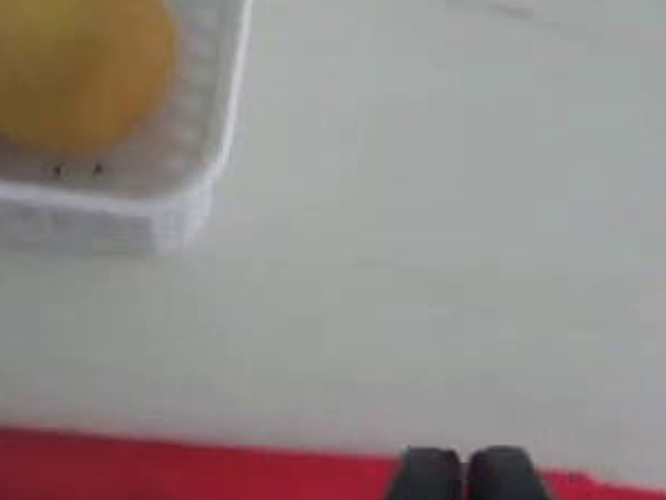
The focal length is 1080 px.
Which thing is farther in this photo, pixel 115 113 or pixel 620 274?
pixel 620 274

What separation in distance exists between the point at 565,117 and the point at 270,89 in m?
0.09

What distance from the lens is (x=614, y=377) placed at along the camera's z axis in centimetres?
31.0

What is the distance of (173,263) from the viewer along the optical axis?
309mm

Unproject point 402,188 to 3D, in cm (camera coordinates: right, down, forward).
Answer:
(2.0, -1.8, 31.8)

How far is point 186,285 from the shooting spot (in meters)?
0.31

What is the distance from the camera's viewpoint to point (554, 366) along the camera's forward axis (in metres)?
0.31

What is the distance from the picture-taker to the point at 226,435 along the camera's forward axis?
0.984ft

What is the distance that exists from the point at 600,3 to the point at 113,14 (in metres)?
0.15

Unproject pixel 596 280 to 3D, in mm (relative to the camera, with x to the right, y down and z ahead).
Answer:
(78, 9, 316)

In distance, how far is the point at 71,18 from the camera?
0.27 meters

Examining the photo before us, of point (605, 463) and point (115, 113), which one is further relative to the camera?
point (605, 463)

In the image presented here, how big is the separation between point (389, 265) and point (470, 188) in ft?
0.11

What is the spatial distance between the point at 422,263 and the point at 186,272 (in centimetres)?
6.6

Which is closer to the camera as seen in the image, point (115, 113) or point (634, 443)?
point (115, 113)

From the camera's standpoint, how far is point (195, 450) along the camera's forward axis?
29.2cm

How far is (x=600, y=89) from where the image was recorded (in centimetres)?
32.9

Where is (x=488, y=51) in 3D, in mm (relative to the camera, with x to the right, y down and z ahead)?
(47, -61, 329)

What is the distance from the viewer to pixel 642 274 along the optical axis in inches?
12.47

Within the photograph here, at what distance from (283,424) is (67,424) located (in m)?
0.06

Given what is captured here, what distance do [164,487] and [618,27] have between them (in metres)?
0.19
